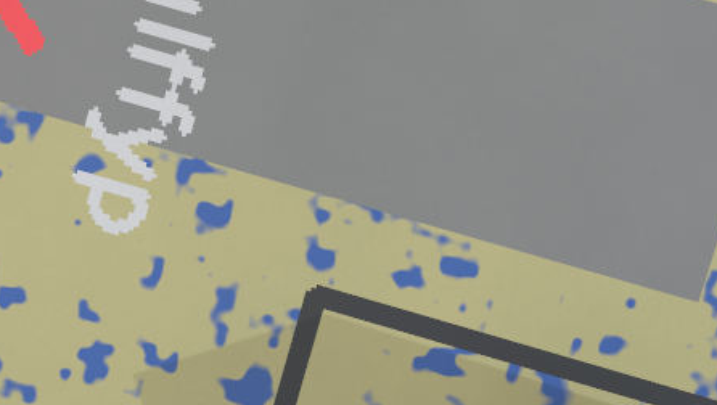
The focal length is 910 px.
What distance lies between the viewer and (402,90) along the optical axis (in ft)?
0.509

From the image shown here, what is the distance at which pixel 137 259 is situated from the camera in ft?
0.513

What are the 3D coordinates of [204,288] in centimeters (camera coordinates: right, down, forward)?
(-2.7, 1.5, 15.6)

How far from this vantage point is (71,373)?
0.515 feet

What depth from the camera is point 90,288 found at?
15.7cm

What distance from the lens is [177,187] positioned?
0.512ft

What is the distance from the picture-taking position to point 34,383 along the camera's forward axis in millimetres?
157

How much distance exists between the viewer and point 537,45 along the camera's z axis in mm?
155

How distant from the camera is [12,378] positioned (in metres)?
0.157

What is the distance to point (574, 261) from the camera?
0.155m

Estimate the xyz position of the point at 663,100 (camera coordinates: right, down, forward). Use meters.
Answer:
(0.051, -0.017, 0.155)
